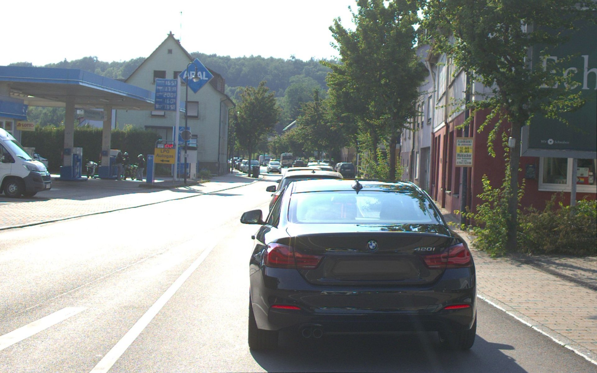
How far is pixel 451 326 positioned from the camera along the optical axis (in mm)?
7439

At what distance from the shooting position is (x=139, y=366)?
26.1ft

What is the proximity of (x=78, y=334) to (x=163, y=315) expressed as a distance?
4.33 ft

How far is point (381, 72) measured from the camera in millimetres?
36219

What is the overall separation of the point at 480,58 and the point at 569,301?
6.38m

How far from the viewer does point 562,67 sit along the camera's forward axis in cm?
1905

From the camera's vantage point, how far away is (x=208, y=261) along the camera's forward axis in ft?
54.4

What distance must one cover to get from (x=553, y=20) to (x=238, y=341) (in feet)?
31.1

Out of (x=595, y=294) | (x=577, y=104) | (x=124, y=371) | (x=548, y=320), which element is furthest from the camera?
(x=577, y=104)

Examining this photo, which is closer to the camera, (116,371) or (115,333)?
(116,371)

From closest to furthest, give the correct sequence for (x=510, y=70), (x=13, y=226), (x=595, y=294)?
1. (x=595, y=294)
2. (x=510, y=70)
3. (x=13, y=226)

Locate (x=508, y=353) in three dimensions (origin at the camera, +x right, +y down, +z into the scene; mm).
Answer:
(1731, 1383, 8701)

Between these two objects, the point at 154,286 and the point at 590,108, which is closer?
the point at 154,286

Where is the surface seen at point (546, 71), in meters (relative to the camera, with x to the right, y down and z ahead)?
(3.73, -1.66, 15.93)

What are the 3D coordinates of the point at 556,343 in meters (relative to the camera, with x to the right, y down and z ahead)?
(2.27, 1.39, 9.30)

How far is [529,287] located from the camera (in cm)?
1339

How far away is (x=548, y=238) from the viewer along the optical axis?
59.6ft

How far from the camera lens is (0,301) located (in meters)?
11.6

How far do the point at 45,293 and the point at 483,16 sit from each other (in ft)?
29.5

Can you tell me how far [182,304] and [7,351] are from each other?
311 centimetres

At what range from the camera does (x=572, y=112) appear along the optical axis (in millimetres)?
17374

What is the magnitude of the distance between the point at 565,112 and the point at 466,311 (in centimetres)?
1048

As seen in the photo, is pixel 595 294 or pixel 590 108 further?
pixel 590 108
